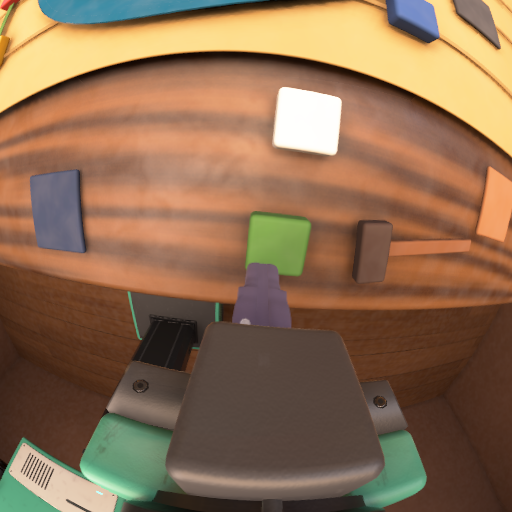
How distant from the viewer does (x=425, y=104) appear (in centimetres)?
16.5

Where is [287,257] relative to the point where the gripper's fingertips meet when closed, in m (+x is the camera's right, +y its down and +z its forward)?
(0.024, -0.012, 0.037)

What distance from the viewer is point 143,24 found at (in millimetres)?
119

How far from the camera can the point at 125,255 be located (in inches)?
9.03

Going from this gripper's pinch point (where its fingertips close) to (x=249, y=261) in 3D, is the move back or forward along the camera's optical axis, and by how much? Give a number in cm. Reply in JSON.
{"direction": "forward", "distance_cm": 3.9}

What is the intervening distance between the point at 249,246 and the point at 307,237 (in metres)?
0.052

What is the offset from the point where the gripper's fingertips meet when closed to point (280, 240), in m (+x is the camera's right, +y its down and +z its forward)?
(0.017, -0.026, 0.031)

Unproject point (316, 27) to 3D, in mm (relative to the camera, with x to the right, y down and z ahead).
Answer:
(54, -204, 127)

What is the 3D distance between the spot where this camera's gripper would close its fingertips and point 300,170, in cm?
10.4

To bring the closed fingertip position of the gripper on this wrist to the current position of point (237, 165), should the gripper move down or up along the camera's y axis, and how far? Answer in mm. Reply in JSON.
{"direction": "up", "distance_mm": 95}

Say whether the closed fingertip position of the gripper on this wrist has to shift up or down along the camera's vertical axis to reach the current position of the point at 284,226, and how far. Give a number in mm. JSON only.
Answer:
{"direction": "up", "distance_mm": 38}

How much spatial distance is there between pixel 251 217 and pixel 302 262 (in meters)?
0.062

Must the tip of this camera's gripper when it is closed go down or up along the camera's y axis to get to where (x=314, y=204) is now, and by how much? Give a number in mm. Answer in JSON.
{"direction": "up", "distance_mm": 62}

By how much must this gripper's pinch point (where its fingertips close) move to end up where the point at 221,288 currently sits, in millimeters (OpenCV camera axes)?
(-41, 22, 76)

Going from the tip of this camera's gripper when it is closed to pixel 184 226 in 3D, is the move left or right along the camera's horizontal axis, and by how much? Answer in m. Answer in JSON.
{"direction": "left", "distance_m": 0.075}

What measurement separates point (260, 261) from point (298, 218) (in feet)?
0.168

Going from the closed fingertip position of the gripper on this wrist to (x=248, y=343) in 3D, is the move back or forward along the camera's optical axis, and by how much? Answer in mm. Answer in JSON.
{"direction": "back", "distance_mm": 125}

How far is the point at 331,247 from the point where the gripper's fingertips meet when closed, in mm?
97

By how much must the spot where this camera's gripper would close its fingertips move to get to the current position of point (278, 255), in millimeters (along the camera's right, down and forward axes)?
(16, -13, 36)

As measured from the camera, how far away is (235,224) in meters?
0.218
